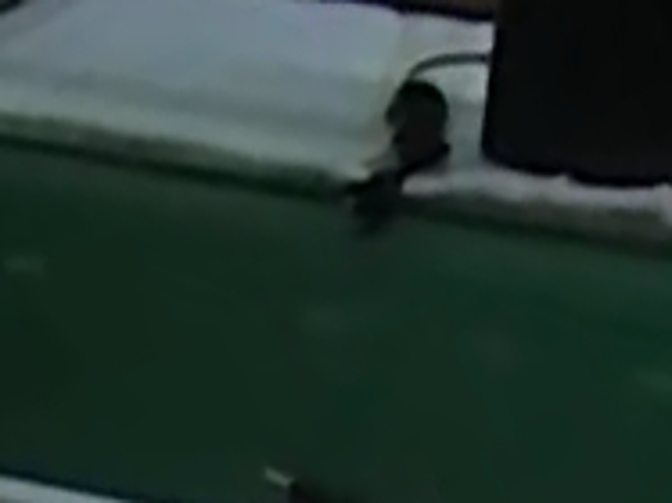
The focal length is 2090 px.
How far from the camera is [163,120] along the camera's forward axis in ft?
4.317

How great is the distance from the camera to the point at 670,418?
0.993 meters

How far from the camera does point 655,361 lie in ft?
3.314

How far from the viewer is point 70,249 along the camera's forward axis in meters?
1.278

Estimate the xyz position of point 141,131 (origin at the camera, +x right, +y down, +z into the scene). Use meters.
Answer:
(-0.122, -0.076, 1.308)

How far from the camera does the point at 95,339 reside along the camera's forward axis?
4.440ft

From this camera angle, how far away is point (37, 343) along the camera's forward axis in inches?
53.20

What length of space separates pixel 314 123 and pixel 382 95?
46mm

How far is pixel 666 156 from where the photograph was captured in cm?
115.8

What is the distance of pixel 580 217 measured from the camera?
3.708 feet

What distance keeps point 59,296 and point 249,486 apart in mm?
533

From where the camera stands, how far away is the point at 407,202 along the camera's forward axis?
1170mm

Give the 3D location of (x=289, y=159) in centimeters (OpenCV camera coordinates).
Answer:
(-2.9, -5.7, 130.9)

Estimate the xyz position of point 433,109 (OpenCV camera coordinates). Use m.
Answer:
(0.059, -0.087, 1.283)
